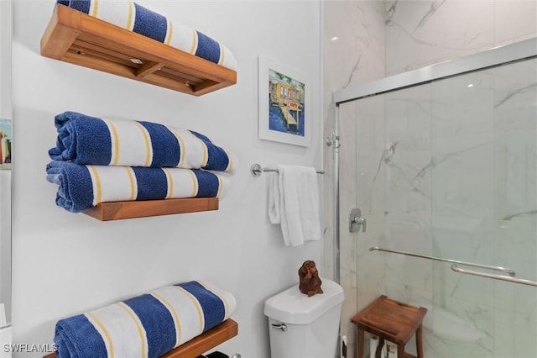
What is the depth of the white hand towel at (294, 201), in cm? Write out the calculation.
Endpoints: (291, 165), (295, 246)
Real size ≈ 32.9 cm
Size in the image = √((295 − 291)² + (246 − 165)²) = 81 px
Focal length ≈ 300 px
Depth = focal length × real size ÷ size in the image = 300 × 32.9 ÷ 81 = 121.9 cm
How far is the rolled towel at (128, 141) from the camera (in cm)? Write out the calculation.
Endpoints: (56, 136), (231, 159)
Real size ≈ 38.3 cm
Size in the image = √((231 − 56)² + (159 − 136)²) = 177 px
Depth = focal length × real size ÷ size in the image = 300 × 38.3 ÷ 177 = 64.9 cm
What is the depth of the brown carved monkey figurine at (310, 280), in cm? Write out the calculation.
Endpoints: (304, 261), (313, 295)
Real size ≈ 14.4 cm
Size in the image = √((313 − 304)² + (295 − 261)²) = 35 px
Depth = focal length × real size ÷ size in the image = 300 × 14.4 ÷ 35 = 123.4 cm
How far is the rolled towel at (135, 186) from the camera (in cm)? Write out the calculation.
Endpoints: (47, 179), (223, 191)
Real size ≈ 37.3 cm
Size in the image = √((223 − 47)² + (191 − 179)²) = 176 px
Depth = focal length × real size ÷ size in the image = 300 × 37.3 ÷ 176 = 63.6 cm
